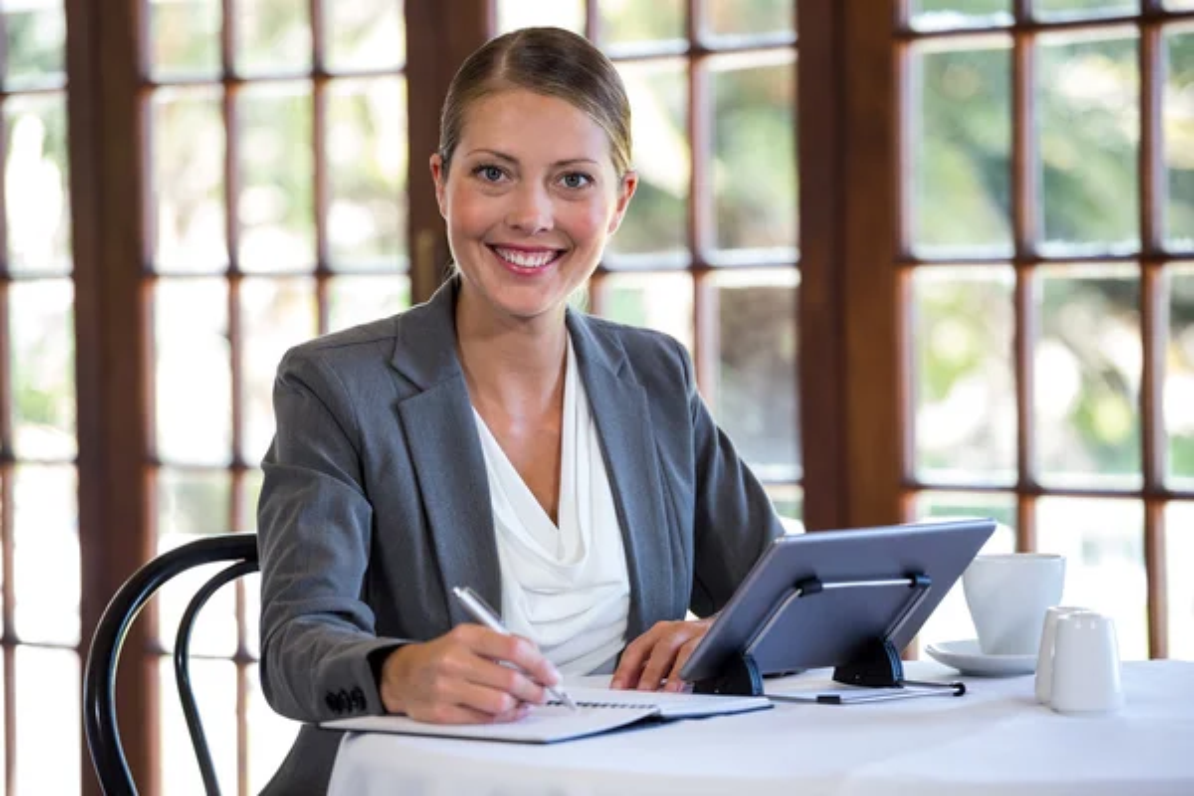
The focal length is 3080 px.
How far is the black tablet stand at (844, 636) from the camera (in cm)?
186.3
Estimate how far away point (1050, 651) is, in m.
1.817
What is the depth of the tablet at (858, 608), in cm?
183.4
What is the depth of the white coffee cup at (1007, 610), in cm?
193.9
